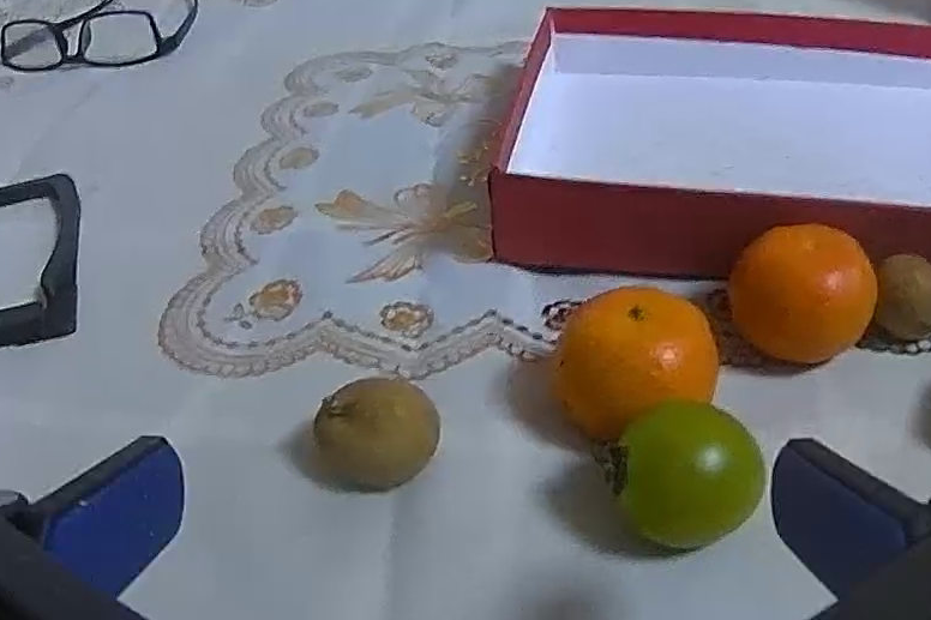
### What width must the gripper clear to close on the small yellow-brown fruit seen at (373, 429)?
roughly 3.1 centimetres

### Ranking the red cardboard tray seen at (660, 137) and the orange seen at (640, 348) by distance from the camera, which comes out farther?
The red cardboard tray sits farther back.

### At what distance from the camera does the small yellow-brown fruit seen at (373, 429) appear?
Depth: 20.7 centimetres.

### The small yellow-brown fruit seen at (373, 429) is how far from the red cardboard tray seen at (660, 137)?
approx 21.5 centimetres

